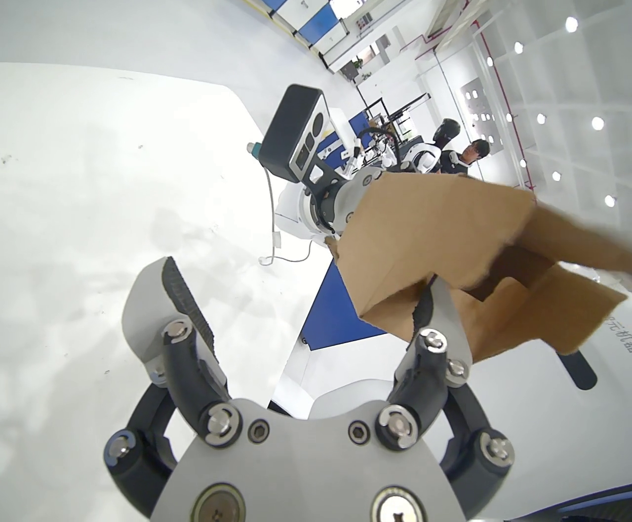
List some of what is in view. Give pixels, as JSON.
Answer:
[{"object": "carton", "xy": [444, 232]}]

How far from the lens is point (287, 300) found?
0.532 metres

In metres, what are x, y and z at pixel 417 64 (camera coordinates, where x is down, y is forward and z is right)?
(-5.323, 5.881, 2.893)

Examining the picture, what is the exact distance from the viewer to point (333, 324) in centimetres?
139.8

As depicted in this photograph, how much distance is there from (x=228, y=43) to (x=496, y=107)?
6.990 metres

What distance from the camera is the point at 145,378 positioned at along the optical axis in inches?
10.40

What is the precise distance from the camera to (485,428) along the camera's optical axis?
2.73 inches

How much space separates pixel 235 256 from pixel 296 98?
32.3 centimetres

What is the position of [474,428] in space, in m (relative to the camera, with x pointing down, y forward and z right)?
(0.051, 0.071, 0.053)

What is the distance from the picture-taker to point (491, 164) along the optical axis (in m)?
6.332

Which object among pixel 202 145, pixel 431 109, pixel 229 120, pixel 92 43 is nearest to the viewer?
pixel 202 145

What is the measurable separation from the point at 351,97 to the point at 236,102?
22.287 feet

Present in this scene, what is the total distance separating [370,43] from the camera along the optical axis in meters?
5.379

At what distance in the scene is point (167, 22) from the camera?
1.665 metres

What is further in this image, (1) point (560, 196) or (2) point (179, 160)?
(1) point (560, 196)

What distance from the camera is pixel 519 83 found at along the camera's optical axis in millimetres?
5036

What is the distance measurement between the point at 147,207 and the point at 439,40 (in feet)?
28.310

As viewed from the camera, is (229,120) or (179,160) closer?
(179,160)
